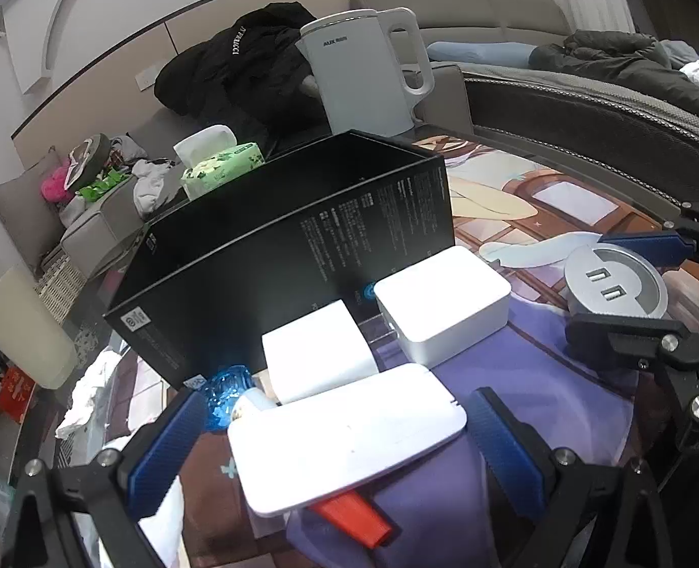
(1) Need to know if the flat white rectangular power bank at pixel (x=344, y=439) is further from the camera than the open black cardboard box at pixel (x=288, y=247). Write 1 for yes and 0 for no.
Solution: 0
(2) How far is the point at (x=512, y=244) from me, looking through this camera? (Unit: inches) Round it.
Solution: Estimated at 7 in.
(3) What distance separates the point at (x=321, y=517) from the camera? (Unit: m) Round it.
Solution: Looks like 0.09 m.
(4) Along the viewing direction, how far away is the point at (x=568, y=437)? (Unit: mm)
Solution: About 89 mm from the camera.
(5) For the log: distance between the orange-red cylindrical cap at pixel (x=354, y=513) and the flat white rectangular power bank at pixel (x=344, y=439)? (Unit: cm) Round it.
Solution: I get 3 cm.
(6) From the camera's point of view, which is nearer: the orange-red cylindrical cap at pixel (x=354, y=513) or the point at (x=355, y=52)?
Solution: It looks like the orange-red cylindrical cap at pixel (x=354, y=513) is nearer.
